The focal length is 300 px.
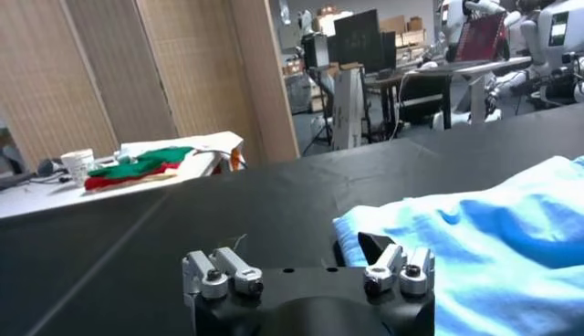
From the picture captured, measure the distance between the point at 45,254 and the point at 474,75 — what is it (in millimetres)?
1735

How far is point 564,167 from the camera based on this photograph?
295 millimetres

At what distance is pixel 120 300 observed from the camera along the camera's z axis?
12.50 inches

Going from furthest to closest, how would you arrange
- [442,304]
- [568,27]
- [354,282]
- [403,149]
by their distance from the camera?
[568,27], [403,149], [442,304], [354,282]

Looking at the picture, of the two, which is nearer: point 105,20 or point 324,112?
point 105,20

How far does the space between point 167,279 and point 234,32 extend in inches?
67.08

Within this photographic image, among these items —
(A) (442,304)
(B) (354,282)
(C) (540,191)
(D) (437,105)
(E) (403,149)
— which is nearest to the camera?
(B) (354,282)

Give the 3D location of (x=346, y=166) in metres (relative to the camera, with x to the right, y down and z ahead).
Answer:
(0.100, -0.004, 0.555)

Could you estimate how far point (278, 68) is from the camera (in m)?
1.418

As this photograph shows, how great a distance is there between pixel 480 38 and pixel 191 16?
1.602 m

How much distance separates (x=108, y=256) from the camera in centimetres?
41.5

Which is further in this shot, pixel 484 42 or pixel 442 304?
pixel 484 42

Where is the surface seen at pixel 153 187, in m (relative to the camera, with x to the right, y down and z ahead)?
(-0.318, 0.043, 0.685)

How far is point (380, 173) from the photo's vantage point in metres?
0.494

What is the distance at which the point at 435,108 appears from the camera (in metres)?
3.655

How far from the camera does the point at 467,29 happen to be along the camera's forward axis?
1.769m

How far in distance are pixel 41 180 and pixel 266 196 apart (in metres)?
0.922

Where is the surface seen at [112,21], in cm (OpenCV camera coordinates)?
(-95.2, -77.9, 157.2)

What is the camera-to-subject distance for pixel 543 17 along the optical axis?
1.635 metres

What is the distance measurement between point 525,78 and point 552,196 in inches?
82.72

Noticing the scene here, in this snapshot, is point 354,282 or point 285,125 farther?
point 285,125

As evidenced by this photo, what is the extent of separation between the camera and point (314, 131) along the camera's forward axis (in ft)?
13.474

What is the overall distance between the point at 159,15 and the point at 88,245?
1.441m
